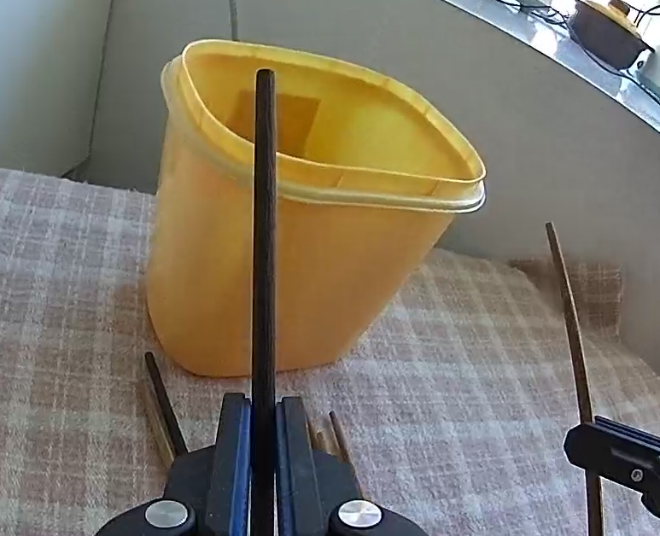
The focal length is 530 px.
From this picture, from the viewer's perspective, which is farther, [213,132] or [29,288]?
[29,288]

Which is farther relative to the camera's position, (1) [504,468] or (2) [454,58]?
(2) [454,58]

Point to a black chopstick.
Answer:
[265, 269]

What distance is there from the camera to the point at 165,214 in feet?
0.726

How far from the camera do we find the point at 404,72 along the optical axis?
1.404 feet

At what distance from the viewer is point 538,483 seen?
29.5cm

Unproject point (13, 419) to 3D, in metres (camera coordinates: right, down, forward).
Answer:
(-0.142, 0.070, 0.201)

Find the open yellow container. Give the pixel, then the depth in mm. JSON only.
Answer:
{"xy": [300, 218], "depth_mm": 190}

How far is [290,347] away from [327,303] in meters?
0.038

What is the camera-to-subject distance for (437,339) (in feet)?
1.186

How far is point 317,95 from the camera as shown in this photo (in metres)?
0.281

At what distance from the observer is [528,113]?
41.6 cm

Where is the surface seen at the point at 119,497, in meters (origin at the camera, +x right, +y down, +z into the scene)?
(-0.088, 0.100, 0.199)

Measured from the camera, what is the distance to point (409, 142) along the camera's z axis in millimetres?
281

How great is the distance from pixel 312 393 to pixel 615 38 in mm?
887

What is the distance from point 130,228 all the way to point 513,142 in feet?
1.058

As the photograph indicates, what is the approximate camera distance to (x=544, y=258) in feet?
1.581

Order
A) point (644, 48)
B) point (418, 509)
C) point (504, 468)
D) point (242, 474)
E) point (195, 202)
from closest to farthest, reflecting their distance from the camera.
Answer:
point (242, 474)
point (195, 202)
point (418, 509)
point (504, 468)
point (644, 48)

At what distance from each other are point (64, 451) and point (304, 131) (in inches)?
8.34
